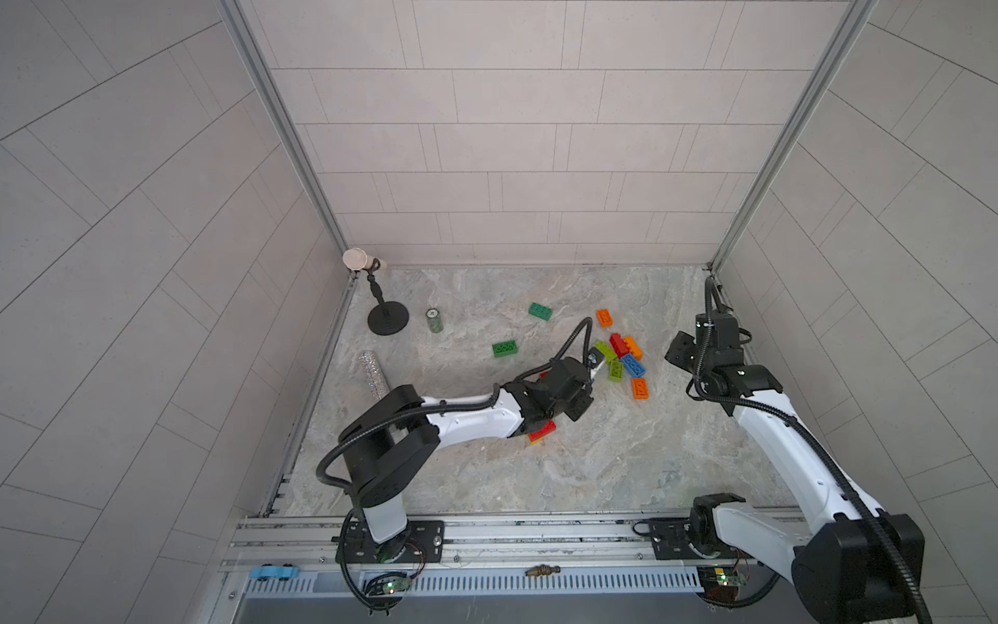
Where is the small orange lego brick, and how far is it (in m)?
(605, 320), 1.063 m
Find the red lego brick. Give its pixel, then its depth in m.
(622, 349), 0.988 m
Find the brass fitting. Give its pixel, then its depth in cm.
(542, 571), 69.4 cm
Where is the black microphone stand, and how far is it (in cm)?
(389, 319), 106.6 cm
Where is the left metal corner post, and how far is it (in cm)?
(236, 12), 72.0 cm
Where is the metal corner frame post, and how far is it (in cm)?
(855, 15), 72.2 cm
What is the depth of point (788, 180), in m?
0.938
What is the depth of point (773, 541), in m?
0.517
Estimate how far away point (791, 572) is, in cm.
48.0
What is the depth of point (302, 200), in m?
0.981
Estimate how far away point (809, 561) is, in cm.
45.2
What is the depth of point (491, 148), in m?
0.951
